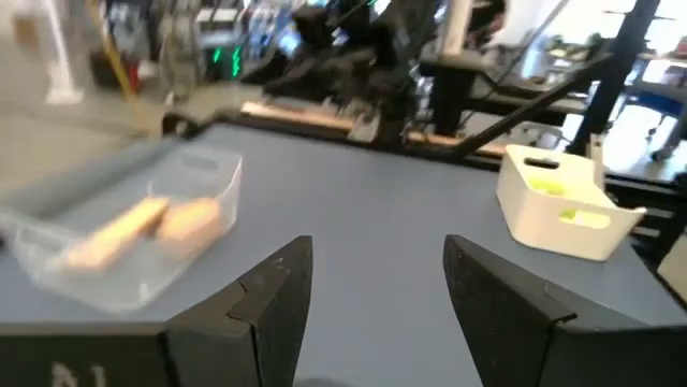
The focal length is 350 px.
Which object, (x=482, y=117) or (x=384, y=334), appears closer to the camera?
(x=384, y=334)

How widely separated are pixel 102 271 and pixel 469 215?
1.487 feet

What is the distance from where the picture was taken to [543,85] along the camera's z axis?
4.201ft

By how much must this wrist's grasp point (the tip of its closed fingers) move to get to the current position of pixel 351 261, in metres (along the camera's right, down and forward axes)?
(-0.004, 0.054, 0.285)

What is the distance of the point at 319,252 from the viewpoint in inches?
15.89

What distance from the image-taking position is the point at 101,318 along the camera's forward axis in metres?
0.288

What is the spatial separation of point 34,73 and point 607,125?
4.774m

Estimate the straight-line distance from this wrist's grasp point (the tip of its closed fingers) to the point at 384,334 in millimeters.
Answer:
228

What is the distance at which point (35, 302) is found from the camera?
0.295 m

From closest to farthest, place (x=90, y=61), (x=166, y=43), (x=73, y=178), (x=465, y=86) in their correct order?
(x=73, y=178) → (x=465, y=86) → (x=90, y=61) → (x=166, y=43)

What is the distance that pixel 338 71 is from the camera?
1.416 feet

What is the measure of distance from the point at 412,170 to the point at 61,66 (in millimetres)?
3985

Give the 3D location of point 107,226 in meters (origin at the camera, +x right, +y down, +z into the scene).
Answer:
(-0.272, 0.033, 0.393)

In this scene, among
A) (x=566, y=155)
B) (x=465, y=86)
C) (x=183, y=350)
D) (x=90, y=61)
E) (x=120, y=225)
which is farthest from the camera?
(x=90, y=61)

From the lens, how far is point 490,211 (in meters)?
0.540

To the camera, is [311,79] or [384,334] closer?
[384,334]

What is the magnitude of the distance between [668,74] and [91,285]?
512.3 cm

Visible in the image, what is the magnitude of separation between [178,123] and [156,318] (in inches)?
18.60

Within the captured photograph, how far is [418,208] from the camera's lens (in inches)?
20.57

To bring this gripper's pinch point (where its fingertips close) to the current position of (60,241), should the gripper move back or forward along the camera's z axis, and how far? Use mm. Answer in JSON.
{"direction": "forward", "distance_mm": 152}

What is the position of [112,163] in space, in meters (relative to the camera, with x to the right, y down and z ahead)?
(-0.303, -0.043, 0.447)

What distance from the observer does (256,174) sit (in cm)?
55.2

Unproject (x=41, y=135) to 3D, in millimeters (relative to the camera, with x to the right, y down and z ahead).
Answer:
(-2188, -437, 2467)

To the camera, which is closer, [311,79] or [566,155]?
[311,79]

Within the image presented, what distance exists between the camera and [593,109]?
0.606 metres

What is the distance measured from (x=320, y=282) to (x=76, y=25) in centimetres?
458.6

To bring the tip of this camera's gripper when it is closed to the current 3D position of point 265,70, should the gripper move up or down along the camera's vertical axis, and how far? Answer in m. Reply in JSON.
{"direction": "up", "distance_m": 0.194}
